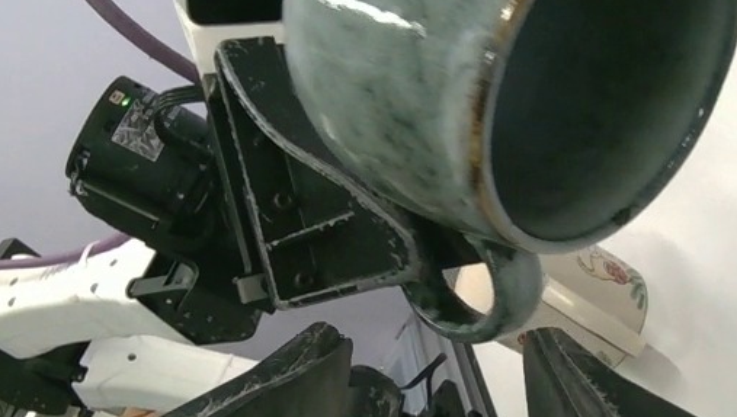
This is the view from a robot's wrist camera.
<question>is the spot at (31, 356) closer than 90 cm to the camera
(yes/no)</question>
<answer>yes</answer>
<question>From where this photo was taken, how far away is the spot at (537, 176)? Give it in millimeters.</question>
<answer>148 mm</answer>
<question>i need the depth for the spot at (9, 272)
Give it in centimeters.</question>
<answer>47.8 cm</answer>
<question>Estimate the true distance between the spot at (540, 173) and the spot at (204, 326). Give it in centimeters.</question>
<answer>27.4 cm</answer>
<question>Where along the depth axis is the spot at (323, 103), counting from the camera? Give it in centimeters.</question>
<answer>13.6 cm</answer>
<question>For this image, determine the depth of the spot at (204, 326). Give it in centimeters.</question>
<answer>37.3 cm</answer>
